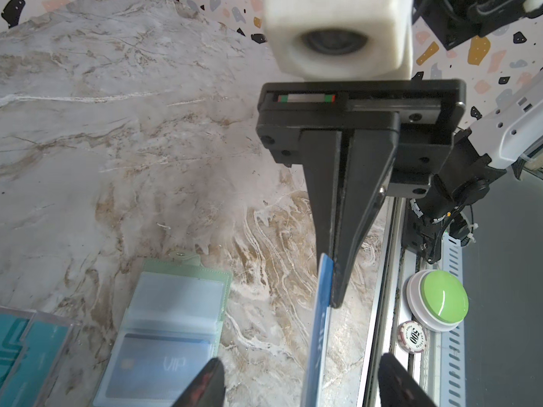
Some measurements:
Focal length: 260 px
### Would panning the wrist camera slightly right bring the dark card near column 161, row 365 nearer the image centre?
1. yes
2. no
2.

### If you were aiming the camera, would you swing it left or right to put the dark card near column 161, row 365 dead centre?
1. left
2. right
1.

